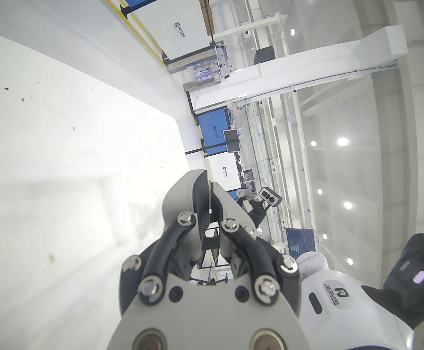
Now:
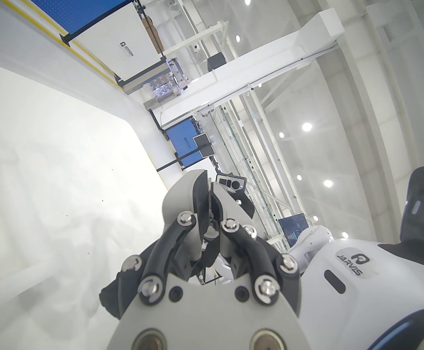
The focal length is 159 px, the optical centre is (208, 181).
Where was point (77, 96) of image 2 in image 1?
[125, 72]
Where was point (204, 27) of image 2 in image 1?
[261, 15]
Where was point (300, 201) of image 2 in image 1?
[313, 216]
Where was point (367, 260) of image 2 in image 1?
[346, 295]
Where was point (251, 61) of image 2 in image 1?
[301, 61]
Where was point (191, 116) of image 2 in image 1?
[226, 106]
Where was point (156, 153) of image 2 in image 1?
[185, 137]
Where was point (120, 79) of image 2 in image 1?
[166, 57]
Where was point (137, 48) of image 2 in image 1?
[189, 30]
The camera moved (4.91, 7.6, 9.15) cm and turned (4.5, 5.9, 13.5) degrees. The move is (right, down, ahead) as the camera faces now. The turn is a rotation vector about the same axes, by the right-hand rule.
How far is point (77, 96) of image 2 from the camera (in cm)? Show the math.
In image 1: (125, 72)
Lens distortion: too large to triangulate
Depth ≈ 169.1 cm
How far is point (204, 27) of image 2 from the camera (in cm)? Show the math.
In image 1: (261, 15)
Lens distortion: too large to triangulate
Depth ≈ 446.3 cm
